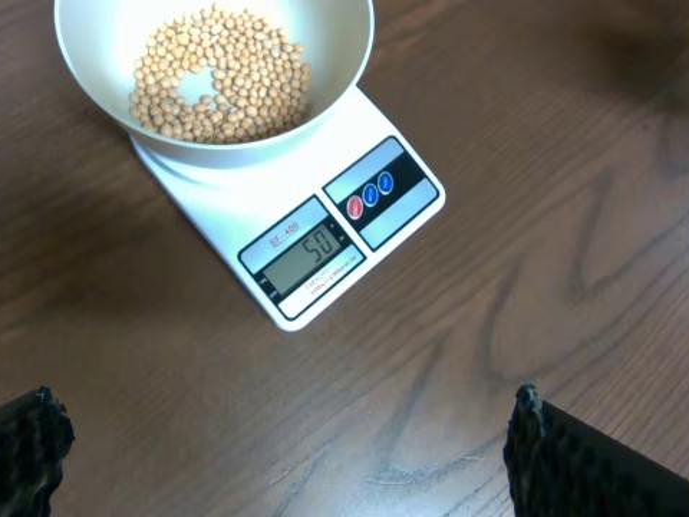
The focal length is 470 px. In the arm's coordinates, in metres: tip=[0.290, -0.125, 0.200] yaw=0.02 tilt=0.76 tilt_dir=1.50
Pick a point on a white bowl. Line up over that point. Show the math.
White bowl: at (105, 28)
Where the gripper would land: (259, 408)
Offset right in the picture ≈ -0.099 m
Offset up in the picture ≈ 0.211 m
Picture right, in the arm's axes = (cos(yaw), sin(yaw)) = (cos(0.02), sin(0.02)) = (1.000, 0.020)
Picture up, in the arm's axes = (-sin(yaw), cos(yaw)) = (-0.020, 1.000)
Move = offset right · picture right + offset up · picture up = -0.099 · (1.000, 0.020) + 0.211 · (-0.020, 1.000) = (-0.103, 0.209) m
New position = tip + move = (0.290, -0.125) + (-0.103, 0.209) = (0.187, 0.084) m
Length of the move = √((-0.103)² + 0.209²) = 0.233 m
Lined up already (within 0.02 m)? 0.233 ≥ 0.02, so no
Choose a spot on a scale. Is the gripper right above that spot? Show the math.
Scale: at (303, 216)
Where the gripper would land: (259, 408)
Offset right in the picture ≈ 0.024 m
Offset up in the picture ≈ 0.121 m
Picture right, in the arm's axes = (cos(yaw), sin(yaw)) = (cos(0.02), sin(0.02)) = (1.000, 0.020)
Picture up, in the arm's axes = (-sin(yaw), cos(yaw)) = (-0.020, 1.000)
Move = offset right · picture right + offset up · picture up = 0.024 · (1.000, 0.020) + 0.121 · (-0.020, 1.000) = (0.022, 0.121) m
New position = tip + move = (0.290, -0.125) + (0.022, 0.121) = (0.312, -0.004) m
Length of the move = √(0.022² + 0.121²) = 0.123 m
Lined up (within 0.02 m)? 0.123 ≥ 0.02, so no
